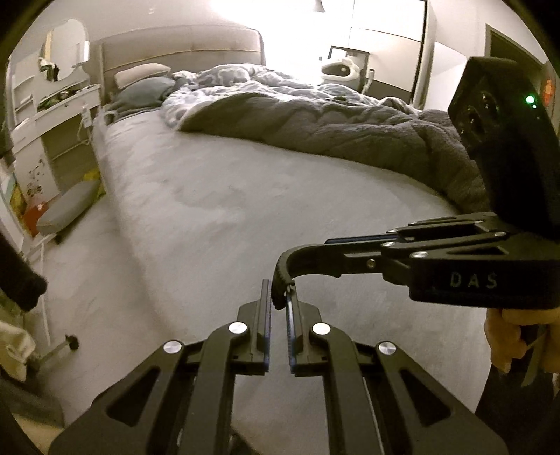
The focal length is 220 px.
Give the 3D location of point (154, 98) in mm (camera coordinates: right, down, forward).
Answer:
(-603, -649, 776)

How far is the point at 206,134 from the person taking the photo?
45.5cm

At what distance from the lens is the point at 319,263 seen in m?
0.128

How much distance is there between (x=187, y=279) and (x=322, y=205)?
18.5 centimetres

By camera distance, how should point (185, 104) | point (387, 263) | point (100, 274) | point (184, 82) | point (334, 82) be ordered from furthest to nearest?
point (334, 82) → point (184, 82) → point (100, 274) → point (185, 104) → point (387, 263)

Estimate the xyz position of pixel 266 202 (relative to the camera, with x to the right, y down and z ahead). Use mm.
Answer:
(-14, -36, 271)

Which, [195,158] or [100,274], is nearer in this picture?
[195,158]

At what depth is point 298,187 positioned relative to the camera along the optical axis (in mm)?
303

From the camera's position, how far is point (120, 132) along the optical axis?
1.799ft

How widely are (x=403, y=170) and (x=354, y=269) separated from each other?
1.145 feet

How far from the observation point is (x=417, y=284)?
2.71 inches

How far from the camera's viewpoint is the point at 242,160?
1.176 feet

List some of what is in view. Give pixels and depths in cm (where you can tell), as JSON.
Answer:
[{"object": "white dresser", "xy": [53, 116]}, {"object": "headboard", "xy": [182, 46]}, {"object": "bed", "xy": [217, 210], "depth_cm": 25.7}, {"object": "grey duvet", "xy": [350, 133], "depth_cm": 36.2}]

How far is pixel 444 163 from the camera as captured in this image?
0.955 ft

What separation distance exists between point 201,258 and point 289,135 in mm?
294

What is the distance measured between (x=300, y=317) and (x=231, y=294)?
0.105 meters

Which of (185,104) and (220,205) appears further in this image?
(185,104)

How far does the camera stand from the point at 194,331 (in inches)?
6.43
